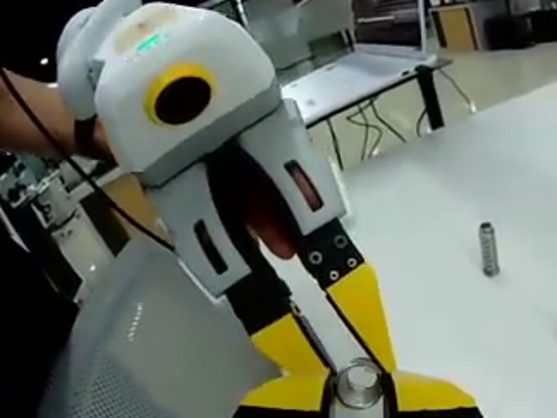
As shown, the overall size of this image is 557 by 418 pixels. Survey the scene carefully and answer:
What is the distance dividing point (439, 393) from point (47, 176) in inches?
225.74

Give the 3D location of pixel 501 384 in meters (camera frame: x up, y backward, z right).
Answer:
(-0.132, -0.210, 0.159)

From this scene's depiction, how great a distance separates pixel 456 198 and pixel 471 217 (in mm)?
50

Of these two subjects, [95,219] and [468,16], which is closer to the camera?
[95,219]

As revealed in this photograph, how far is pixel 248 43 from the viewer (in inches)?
5.01

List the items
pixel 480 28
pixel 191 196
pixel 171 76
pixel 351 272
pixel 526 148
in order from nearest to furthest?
pixel 171 76
pixel 351 272
pixel 191 196
pixel 526 148
pixel 480 28

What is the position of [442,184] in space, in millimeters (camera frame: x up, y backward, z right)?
(35, -471, 228)

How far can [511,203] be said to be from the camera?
371 millimetres

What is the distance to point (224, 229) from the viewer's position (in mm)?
157

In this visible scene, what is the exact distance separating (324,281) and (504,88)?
3.34 metres

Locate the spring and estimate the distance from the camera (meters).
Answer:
[358,387], 0.114 meters

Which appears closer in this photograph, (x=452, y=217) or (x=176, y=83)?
(x=176, y=83)

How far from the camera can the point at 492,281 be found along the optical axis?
0.970ft

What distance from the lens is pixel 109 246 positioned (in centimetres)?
230.4

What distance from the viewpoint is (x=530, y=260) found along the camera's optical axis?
11.40 inches

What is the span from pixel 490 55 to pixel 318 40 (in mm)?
2881

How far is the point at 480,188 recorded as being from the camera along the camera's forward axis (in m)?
0.42

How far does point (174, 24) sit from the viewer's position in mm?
114
